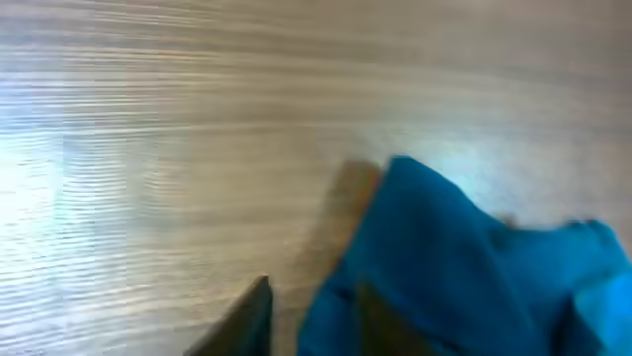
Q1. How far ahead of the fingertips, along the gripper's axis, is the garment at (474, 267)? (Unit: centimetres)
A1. 8.9 cm in the pointing direction.

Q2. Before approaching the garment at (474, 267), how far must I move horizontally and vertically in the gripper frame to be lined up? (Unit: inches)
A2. Move the gripper 4.0 in to the right and 2.7 in down.

